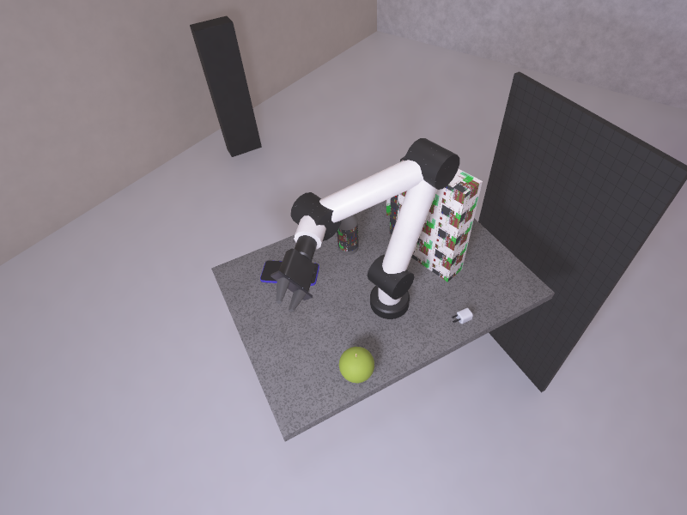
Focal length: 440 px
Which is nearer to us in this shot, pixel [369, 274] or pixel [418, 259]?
pixel [369, 274]
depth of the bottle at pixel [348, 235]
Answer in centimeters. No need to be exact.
118 cm
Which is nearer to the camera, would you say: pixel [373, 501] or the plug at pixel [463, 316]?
the plug at pixel [463, 316]
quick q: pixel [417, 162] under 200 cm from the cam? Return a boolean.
true
